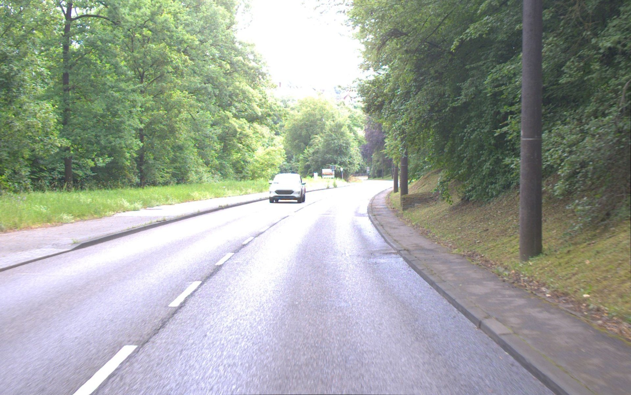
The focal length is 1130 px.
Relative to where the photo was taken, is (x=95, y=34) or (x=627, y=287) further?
(x=95, y=34)

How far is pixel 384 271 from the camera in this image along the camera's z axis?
714 inches

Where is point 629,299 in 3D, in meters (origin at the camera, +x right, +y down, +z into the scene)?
(3.25, 1.08, 11.57)

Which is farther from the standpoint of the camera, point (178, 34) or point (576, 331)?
point (178, 34)

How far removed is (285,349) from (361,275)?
7570 millimetres

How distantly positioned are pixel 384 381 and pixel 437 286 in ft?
23.9

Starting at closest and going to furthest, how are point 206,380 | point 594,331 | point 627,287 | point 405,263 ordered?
point 206,380 → point 594,331 → point 627,287 → point 405,263

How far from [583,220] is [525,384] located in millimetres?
10747

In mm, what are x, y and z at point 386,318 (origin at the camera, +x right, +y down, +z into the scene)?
(792, 1348, 12238)

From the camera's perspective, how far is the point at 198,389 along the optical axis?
818 centimetres

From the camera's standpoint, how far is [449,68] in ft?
93.4

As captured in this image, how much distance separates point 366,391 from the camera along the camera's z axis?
26.6 ft

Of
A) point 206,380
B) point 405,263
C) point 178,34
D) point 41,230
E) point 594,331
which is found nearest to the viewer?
point 206,380

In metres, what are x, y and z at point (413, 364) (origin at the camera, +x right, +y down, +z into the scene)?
(0.83, 1.41, 9.34)

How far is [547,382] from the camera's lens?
831cm

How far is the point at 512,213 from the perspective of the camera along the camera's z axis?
82.5 feet

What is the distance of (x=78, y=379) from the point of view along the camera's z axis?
8.53 m

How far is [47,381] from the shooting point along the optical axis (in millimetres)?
8465

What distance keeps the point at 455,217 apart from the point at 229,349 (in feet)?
71.2

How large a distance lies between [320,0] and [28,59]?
16.5 m

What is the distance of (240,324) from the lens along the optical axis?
11.7 meters

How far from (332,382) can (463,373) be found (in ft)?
3.54
